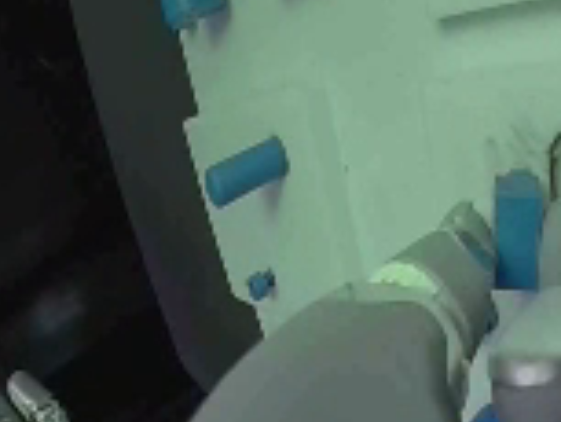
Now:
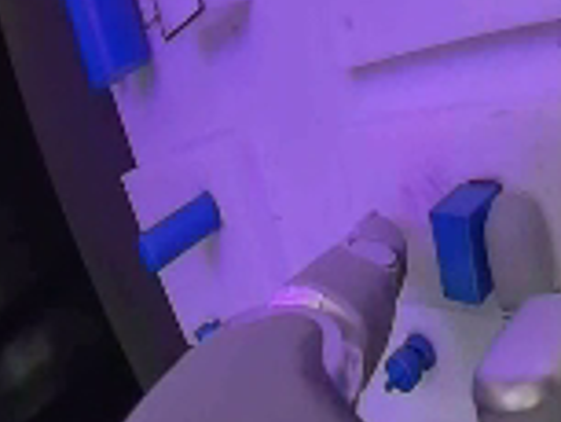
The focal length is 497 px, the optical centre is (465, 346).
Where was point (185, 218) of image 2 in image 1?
[248, 161]
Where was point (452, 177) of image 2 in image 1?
[541, 131]
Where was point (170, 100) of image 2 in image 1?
[242, 47]
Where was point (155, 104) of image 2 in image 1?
[226, 51]
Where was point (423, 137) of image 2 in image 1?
[514, 89]
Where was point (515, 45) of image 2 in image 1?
out of view
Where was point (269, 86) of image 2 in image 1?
[353, 33]
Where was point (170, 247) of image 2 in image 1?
[229, 189]
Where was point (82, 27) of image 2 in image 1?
out of view
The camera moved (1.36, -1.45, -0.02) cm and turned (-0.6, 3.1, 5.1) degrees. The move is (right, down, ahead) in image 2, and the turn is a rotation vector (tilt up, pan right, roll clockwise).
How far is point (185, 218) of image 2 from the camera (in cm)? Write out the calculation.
Match in image 1: (248, 161)
Lens distortion: too large to triangulate
Depth: about 20.1 cm
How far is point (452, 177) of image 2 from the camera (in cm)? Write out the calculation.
Match in image 1: (541, 131)
Lens distortion: too large to triangulate
Depth: about 14.0 cm
